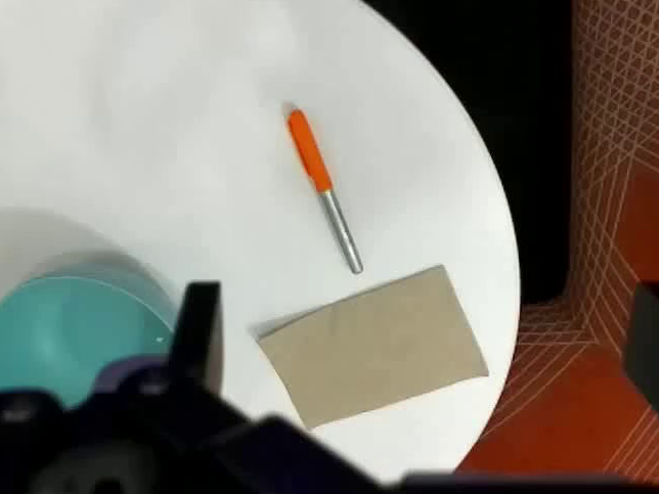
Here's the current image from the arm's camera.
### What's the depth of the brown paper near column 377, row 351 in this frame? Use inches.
Maybe 25.0in.

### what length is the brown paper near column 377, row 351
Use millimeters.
It comes to about 166mm.

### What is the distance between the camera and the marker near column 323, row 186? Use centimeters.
Estimated at 57.1cm.

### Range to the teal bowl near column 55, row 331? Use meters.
It's 0.641m away.

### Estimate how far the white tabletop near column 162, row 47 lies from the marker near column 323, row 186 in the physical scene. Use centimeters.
That's roughly 15.7cm.

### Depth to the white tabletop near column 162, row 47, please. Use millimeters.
I'd say 541mm.

